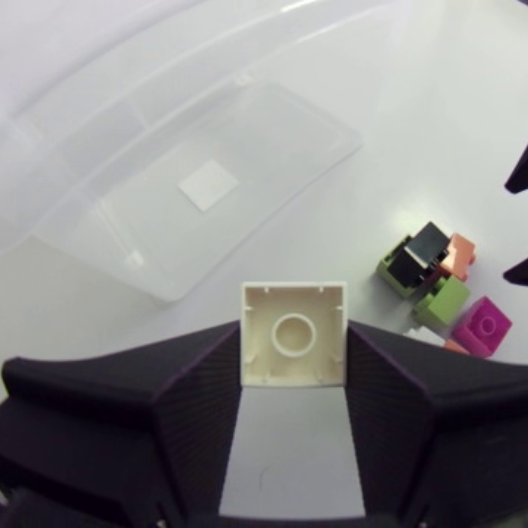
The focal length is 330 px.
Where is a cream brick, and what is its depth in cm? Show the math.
Location: (292, 330)
Opposite edges: (293, 283), (293, 386)
Size in the image = 386 − 283 = 103 px
True size ≈ 3.2 cm
Depth = focal length × true size ÷ size in the image = 330 × 3.2 ÷ 103 = 10.3 cm
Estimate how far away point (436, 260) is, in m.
0.199
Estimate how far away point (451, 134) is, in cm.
30.4
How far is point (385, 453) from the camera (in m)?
0.056
